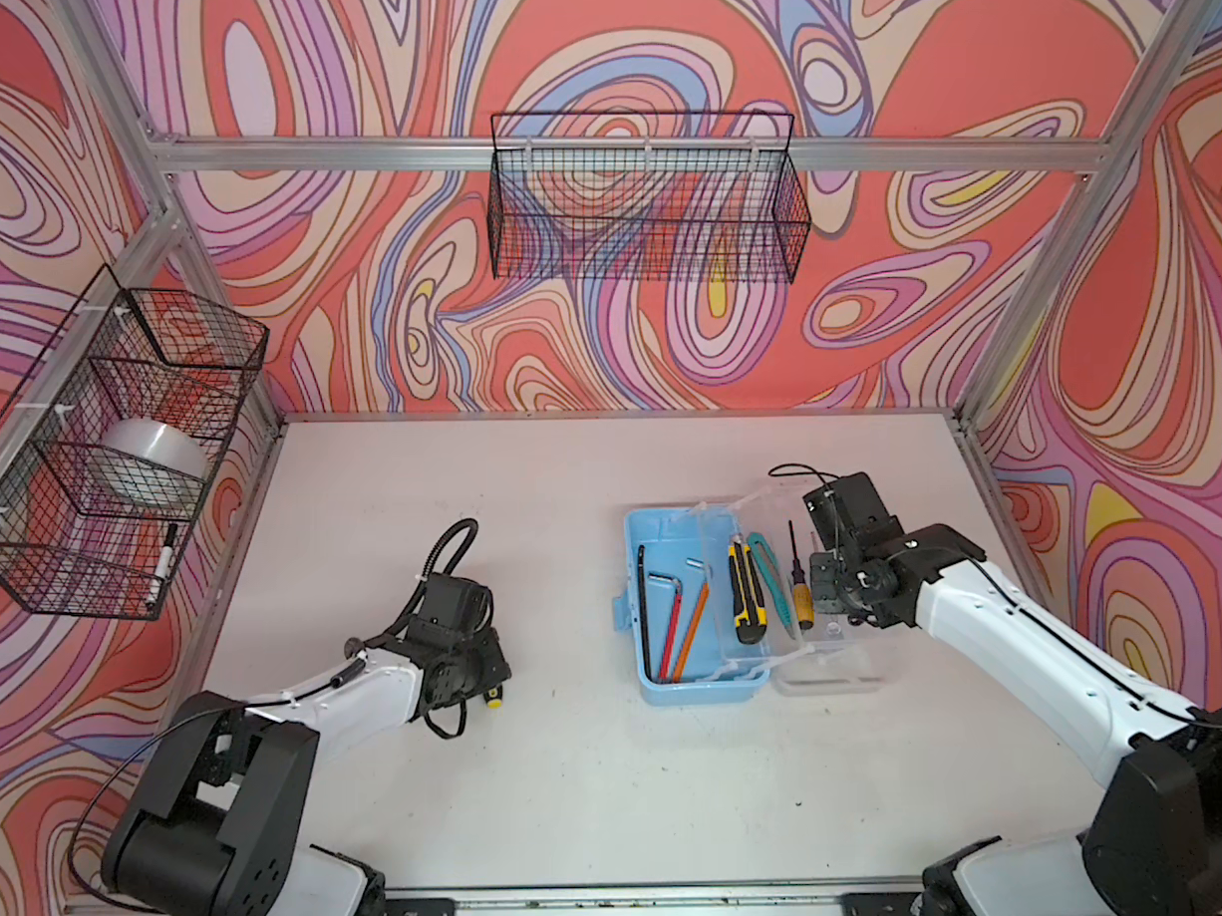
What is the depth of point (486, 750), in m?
0.88
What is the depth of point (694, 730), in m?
0.90
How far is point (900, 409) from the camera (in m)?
1.28
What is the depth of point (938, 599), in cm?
56.8
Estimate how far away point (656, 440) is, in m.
1.28
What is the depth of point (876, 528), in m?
0.67
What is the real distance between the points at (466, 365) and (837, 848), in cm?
86.5
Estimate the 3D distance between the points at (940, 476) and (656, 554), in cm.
48.6
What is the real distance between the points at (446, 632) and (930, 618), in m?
0.44
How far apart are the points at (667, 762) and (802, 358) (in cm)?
68.7
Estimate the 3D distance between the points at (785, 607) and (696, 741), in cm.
19.7
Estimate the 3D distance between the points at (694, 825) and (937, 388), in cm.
85.5
